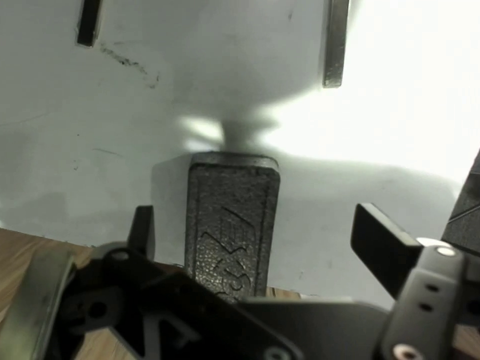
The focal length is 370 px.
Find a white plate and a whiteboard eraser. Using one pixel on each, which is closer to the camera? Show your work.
White plate: pixel (80, 150), depth ≈ 24.0 cm
Whiteboard eraser: pixel (232, 199), depth ≈ 20.3 cm
Comparison: 20.3 < 24.0
Answer: whiteboard eraser
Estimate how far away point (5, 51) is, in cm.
23.3
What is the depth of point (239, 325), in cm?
7.5
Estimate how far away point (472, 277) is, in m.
0.113
